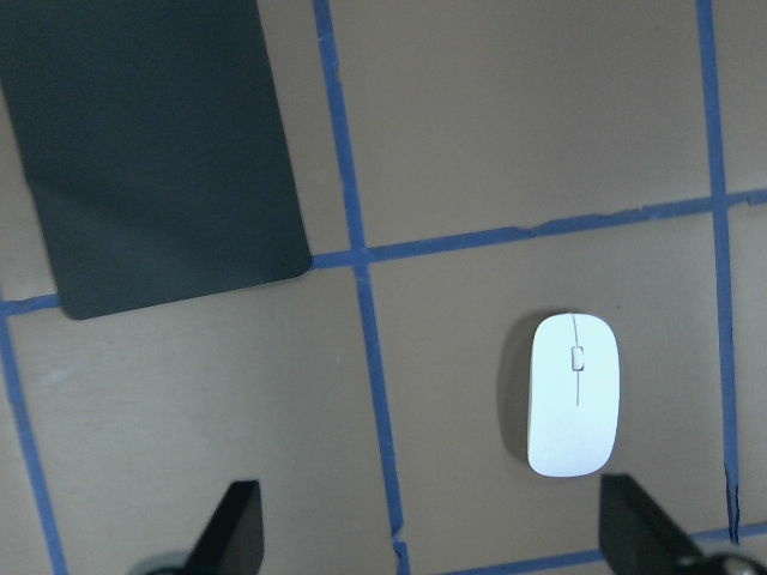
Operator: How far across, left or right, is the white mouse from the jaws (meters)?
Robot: 0.108 m right
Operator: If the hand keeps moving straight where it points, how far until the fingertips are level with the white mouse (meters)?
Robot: 0.197 m
